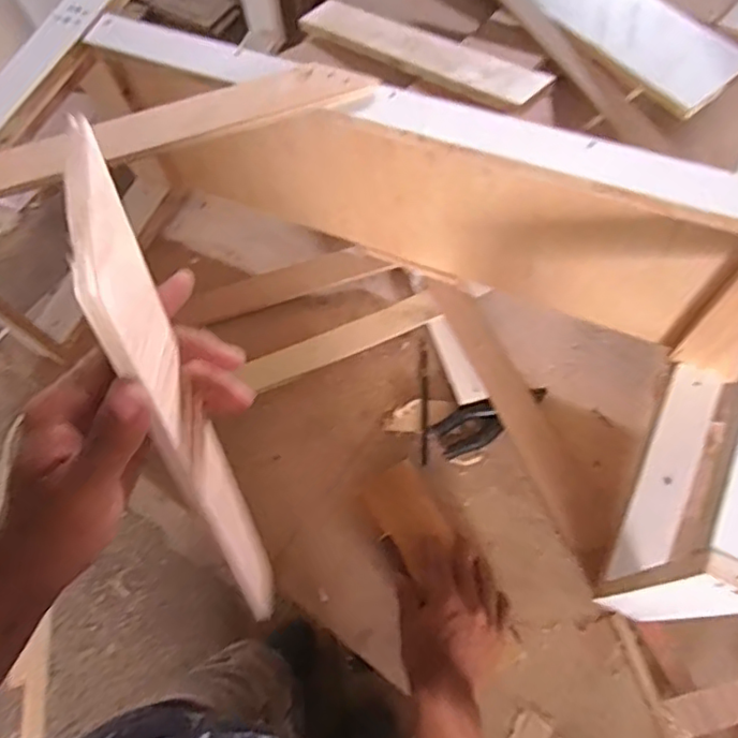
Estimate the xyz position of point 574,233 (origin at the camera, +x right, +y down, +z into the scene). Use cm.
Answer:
(20.1, -13.2, 63.6)

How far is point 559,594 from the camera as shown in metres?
0.67

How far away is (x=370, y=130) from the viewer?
23.38 inches

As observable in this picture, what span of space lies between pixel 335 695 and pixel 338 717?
39 mm

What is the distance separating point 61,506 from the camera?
0.28 meters

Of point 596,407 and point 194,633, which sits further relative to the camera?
point 194,633

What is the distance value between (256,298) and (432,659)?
47.7 centimetres

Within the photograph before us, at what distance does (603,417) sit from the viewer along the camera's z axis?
76.1 cm

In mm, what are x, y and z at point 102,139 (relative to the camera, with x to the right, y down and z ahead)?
(-237, -203, 562)

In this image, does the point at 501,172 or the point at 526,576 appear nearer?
the point at 501,172

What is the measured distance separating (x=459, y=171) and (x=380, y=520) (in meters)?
0.38

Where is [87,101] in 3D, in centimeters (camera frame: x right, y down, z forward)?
(-30.4, -28.8, 68.3)

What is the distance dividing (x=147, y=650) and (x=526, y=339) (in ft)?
3.47

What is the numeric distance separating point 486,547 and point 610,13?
2.421 ft

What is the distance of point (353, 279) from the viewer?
83.9 cm

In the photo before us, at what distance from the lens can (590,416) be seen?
0.76 meters

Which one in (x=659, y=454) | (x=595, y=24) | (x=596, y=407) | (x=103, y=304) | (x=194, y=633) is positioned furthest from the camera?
(x=194, y=633)

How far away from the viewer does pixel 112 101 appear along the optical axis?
708mm

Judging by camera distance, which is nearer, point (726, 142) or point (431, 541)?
point (431, 541)

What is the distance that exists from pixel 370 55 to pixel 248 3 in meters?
0.19

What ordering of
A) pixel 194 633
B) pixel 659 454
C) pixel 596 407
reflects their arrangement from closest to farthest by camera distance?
1. pixel 659 454
2. pixel 596 407
3. pixel 194 633

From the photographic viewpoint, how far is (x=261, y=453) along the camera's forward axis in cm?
75.8

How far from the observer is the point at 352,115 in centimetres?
58.5
